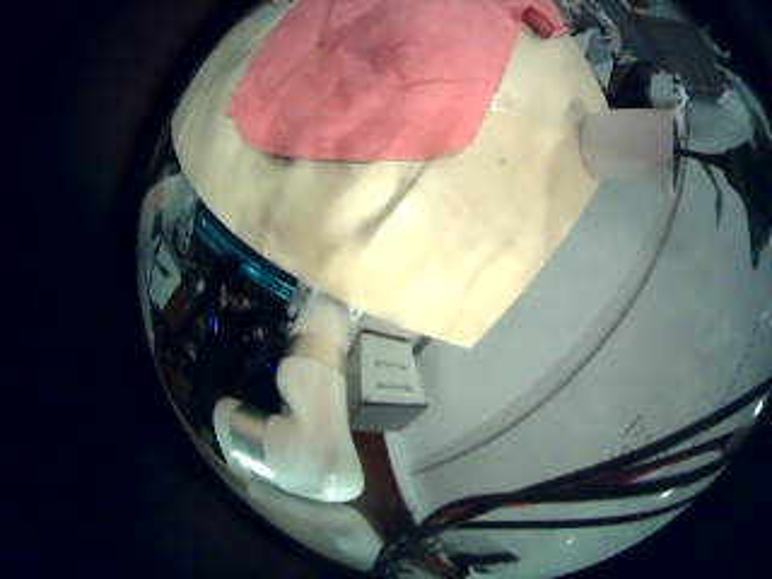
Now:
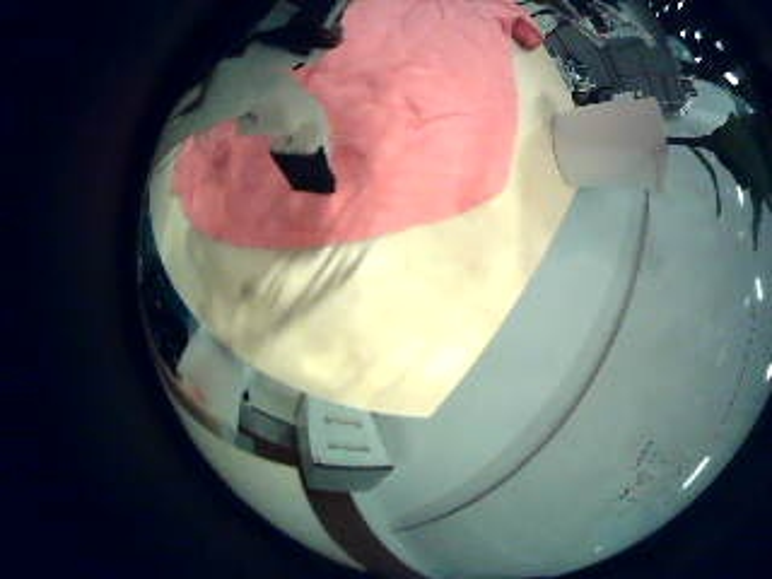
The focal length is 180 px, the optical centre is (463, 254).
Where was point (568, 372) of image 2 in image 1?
[582, 335]
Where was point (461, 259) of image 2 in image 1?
[502, 240]
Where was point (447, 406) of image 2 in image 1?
[480, 353]
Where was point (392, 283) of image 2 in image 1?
[460, 255]
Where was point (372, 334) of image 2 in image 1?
[446, 284]
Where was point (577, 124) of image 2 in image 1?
[600, 131]
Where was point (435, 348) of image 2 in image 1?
[481, 296]
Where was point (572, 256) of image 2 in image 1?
[602, 233]
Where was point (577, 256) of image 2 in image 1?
[607, 234]
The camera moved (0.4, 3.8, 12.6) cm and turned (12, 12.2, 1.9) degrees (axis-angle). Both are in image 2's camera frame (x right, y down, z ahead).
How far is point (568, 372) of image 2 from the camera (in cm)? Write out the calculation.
Match in image 1: (582, 335)
Lens distortion: too large to triangulate
Depth ≈ 51.5 cm
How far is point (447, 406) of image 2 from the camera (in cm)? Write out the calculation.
Match in image 1: (480, 353)
Lens distortion: too large to triangulate
Depth ≈ 65.6 cm
